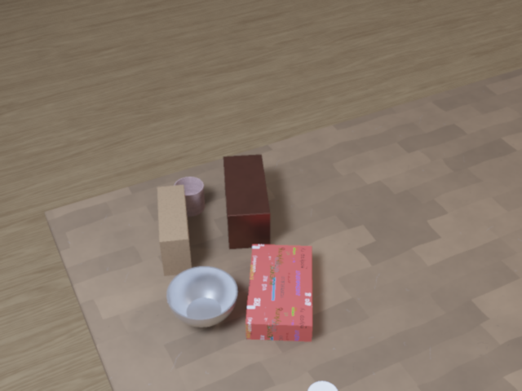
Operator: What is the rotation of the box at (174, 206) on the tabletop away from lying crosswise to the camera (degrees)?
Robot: About 82 degrees.
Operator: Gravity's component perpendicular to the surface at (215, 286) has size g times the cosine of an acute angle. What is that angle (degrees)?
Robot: About 54 degrees.
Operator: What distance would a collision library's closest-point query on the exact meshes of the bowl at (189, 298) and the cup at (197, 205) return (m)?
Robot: About 0.153 m.
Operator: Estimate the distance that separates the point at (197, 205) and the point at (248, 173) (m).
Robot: About 0.096 m.
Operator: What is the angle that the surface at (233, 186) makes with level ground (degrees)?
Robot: About 0 degrees.
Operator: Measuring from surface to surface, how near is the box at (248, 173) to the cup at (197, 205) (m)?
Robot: About 0.034 m.
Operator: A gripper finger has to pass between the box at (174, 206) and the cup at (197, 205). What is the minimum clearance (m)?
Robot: About 0.005 m.
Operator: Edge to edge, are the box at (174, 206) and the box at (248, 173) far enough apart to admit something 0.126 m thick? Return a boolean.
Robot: False
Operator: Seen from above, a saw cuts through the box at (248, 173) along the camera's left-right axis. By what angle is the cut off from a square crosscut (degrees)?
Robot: About 5 degrees.
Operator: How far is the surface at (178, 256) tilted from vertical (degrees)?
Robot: About 0 degrees.
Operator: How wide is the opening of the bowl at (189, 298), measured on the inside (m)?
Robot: About 0.089 m.
